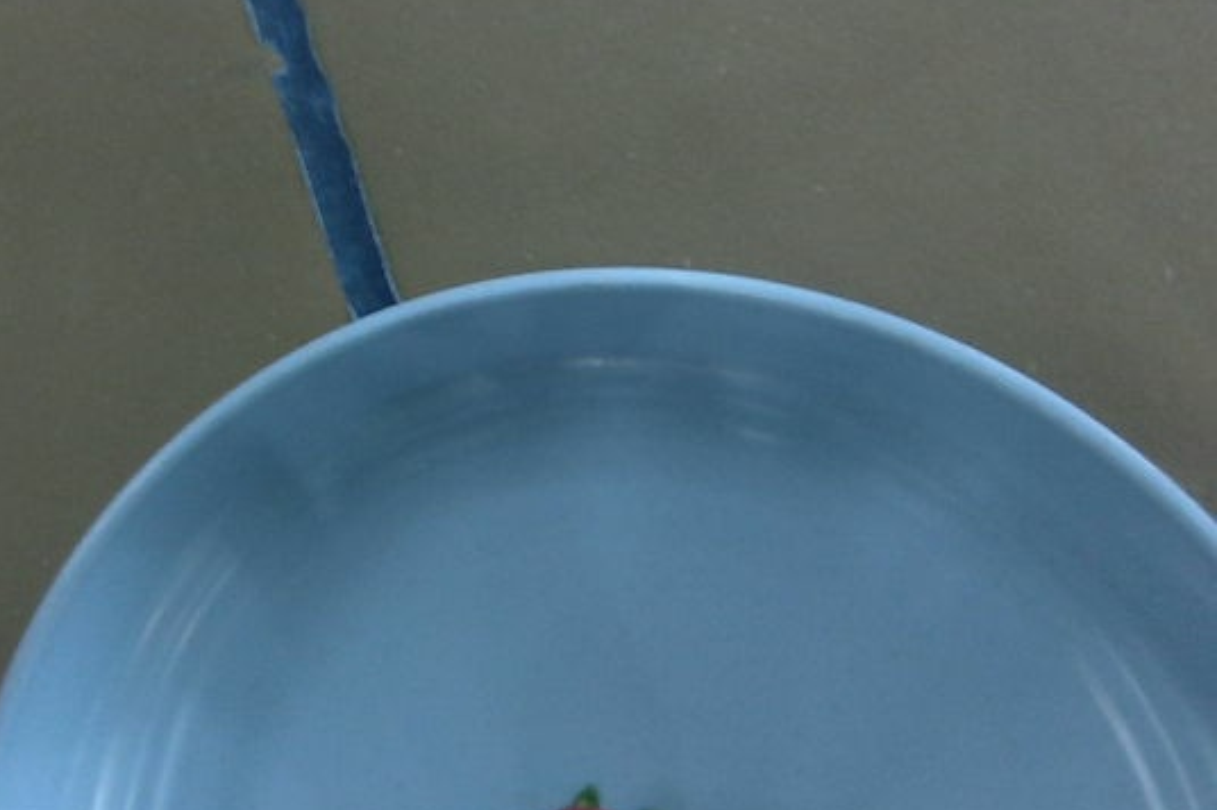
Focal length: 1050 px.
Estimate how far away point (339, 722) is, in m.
0.173
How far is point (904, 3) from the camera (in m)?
0.169
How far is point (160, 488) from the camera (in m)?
0.161
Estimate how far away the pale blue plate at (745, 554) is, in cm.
16.5
